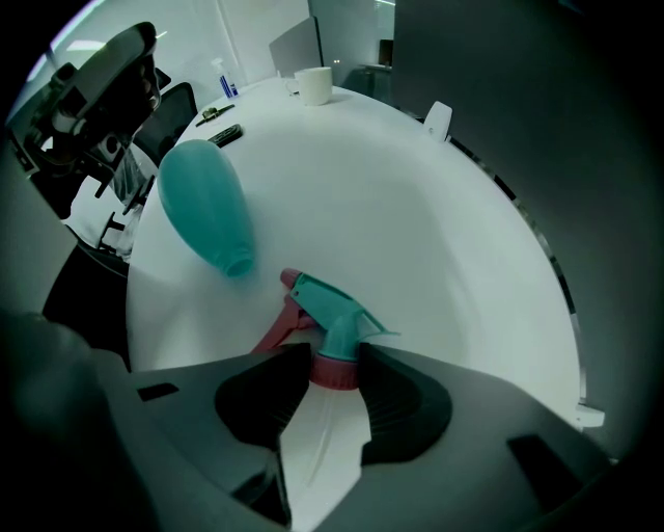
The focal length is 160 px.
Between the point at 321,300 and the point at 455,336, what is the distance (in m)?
0.11

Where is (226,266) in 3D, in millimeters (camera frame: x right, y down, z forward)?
(-84, -1, 110)

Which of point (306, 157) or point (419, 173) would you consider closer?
point (419, 173)

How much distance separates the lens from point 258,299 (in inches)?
4.69

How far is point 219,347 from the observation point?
0.11 meters

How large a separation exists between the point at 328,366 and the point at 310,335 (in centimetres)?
2.5

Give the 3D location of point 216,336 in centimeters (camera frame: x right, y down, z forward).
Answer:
(-10.1, 5.9, 11.1)

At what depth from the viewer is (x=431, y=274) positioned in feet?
0.38

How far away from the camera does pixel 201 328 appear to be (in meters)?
0.12

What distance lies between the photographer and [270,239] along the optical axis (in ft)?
0.45

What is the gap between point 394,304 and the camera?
10.9 centimetres

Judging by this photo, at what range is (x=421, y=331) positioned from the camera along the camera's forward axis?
0.10m

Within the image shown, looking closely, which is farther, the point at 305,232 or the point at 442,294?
the point at 305,232

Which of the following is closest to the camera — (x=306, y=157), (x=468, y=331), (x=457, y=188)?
(x=468, y=331)

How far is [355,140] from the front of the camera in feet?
0.61

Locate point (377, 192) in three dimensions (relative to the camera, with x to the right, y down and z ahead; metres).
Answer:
(0.044, -0.076, 0.146)

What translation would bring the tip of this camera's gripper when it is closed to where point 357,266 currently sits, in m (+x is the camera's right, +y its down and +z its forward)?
(0.026, -0.054, 0.015)

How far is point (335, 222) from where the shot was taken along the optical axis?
0.453 feet

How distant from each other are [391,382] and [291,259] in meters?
0.11

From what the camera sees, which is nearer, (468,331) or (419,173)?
(468,331)

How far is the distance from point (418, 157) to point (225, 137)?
357 millimetres

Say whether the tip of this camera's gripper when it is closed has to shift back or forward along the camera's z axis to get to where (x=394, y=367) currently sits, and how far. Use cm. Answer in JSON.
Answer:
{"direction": "back", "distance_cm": 4.4}

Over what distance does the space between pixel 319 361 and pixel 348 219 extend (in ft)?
0.38

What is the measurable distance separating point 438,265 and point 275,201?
16.9 cm

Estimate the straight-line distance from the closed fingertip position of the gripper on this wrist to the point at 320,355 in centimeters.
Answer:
1.3

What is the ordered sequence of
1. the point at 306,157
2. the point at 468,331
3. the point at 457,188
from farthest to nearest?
the point at 306,157
the point at 457,188
the point at 468,331

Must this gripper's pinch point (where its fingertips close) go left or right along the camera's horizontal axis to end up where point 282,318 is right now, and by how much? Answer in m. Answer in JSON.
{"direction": "left", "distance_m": 0.028}
